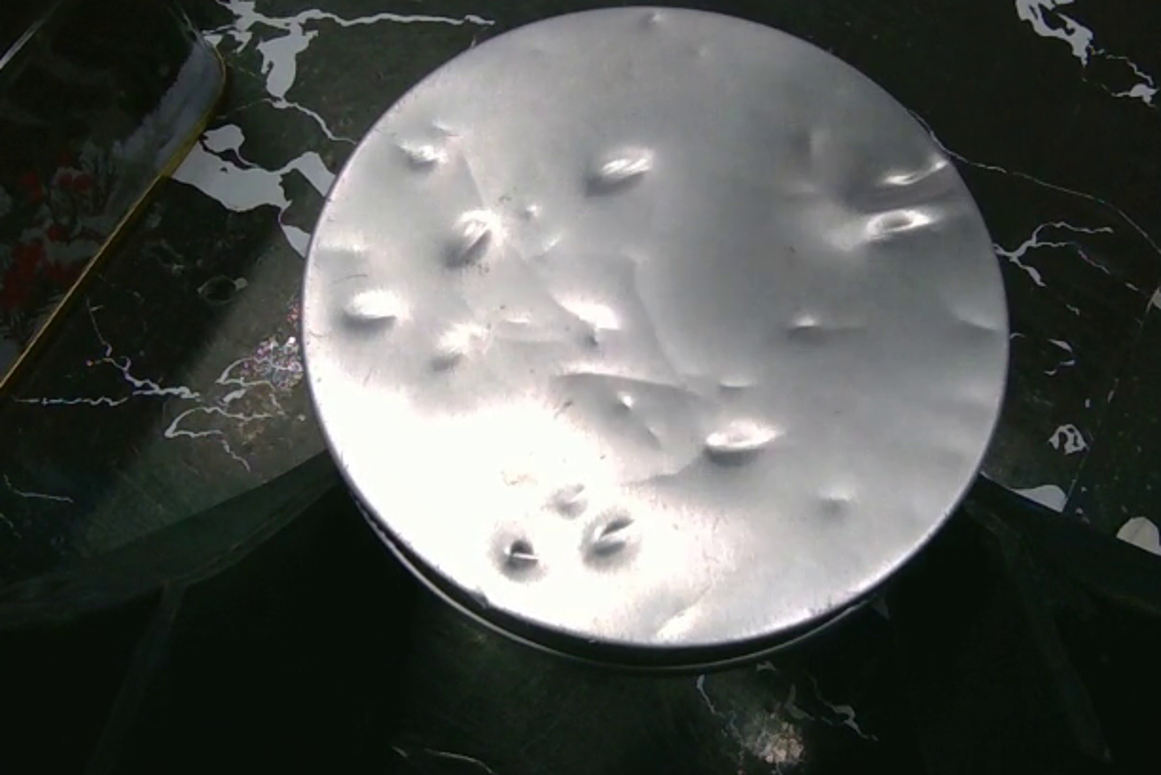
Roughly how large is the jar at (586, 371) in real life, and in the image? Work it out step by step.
Actual size ≈ 7.9 cm
Edge pixels: (355, 496), (955, 172)
Apparent size = √((955 - 355)² + (496 - 172)²) = 682 px
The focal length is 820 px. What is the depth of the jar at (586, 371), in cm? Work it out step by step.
Distance from the camera = focal length · actual size / apparent size = 820 · 7.9 / 682 = 9.5 cm
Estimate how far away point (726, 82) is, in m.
0.10
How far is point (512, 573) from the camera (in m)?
0.08
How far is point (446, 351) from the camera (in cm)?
9.0
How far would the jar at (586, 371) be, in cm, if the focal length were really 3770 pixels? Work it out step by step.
Distance from the camera = focal length · actual size / apparent size = 3770 · 7.9 / 682 = 43.7 cm
